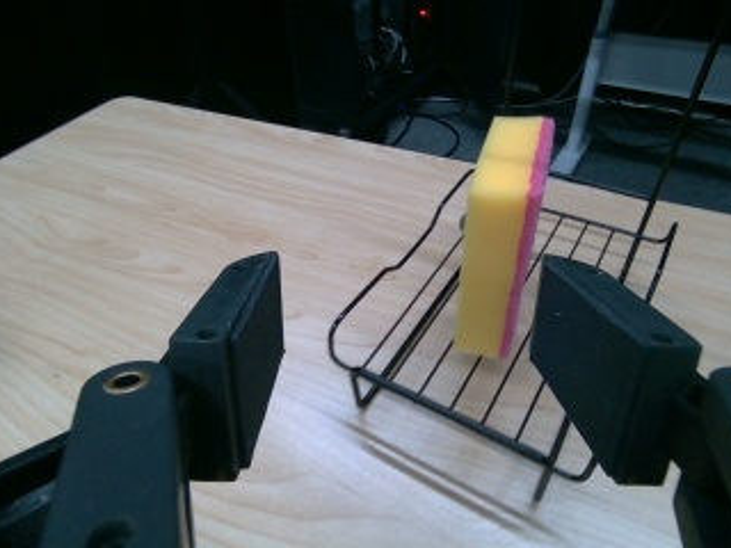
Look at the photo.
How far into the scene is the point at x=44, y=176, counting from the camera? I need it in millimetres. 536
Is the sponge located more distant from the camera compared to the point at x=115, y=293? No.
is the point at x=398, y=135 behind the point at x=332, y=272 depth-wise Yes.
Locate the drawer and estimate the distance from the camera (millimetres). Drawer not visible.
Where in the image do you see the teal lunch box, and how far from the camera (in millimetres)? Not found.
